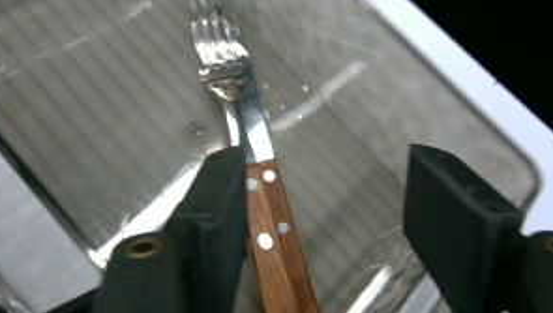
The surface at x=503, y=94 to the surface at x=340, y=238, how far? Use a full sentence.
distance from the surface at x=503, y=94 to the surface at x=340, y=238 is roughly 183 millimeters
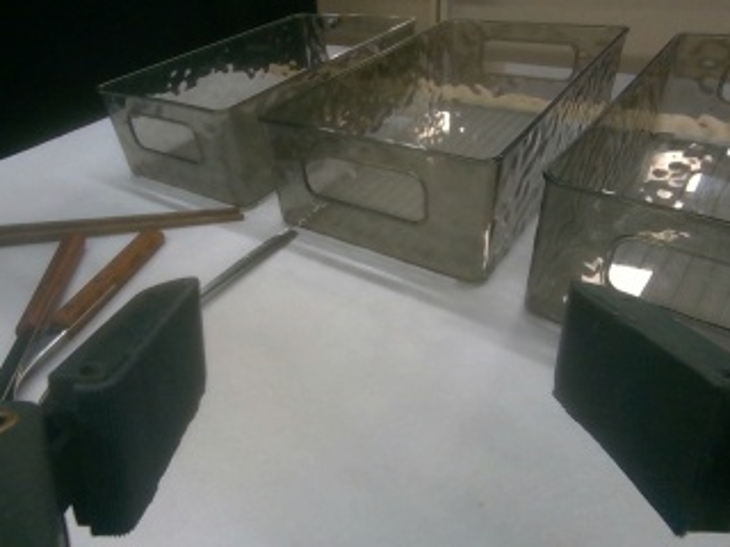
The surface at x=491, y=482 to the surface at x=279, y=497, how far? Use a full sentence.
distance from the surface at x=491, y=482 to the surface at x=279, y=497 is roughly 82 millimeters
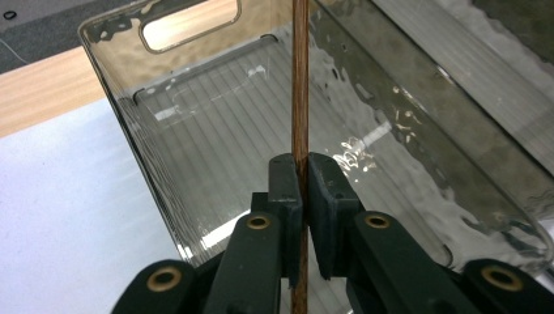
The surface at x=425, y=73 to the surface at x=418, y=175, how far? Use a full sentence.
distance from the surface at x=425, y=73 to the surface at x=418, y=175 is roughly 68 millimeters
